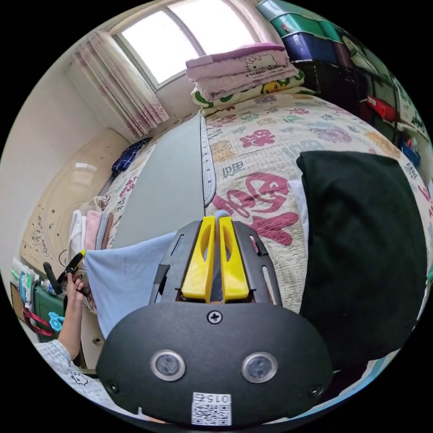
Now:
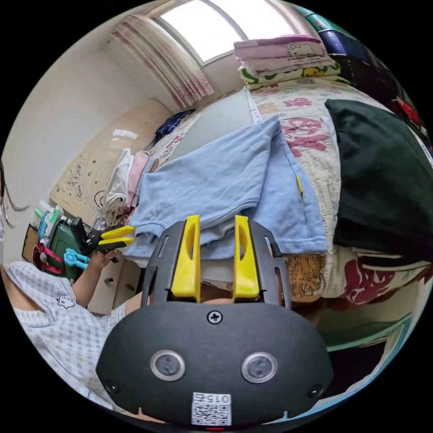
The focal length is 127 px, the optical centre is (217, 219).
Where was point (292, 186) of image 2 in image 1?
hidden
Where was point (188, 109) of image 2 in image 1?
[144, 138]
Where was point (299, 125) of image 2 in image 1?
[259, 190]
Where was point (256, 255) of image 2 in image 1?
moved
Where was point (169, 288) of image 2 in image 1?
on the gripper
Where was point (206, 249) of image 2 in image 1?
hidden
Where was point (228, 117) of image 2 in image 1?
[177, 164]
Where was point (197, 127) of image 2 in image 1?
[148, 174]
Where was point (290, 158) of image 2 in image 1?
hidden
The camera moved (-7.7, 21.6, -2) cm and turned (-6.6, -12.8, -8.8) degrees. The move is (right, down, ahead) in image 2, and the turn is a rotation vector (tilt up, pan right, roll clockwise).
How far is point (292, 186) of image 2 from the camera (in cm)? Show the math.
Same point in image 1: hidden, so can't triangulate
Estimated depth ≈ 20.8 cm
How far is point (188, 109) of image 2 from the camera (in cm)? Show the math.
Same point in image 1: (144, 138)
Lens distortion: too large to triangulate
Estimated depth ≈ 149.9 cm
